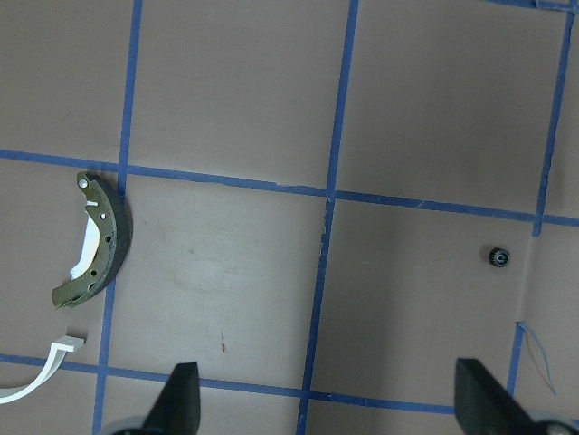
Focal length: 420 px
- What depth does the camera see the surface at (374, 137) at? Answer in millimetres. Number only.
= 476
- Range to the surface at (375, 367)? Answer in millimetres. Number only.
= 494
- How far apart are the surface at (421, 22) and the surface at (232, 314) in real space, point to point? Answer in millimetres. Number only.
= 395
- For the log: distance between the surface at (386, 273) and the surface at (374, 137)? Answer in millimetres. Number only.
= 156
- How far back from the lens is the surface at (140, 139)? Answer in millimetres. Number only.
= 476
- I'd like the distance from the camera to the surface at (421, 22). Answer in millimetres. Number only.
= 468
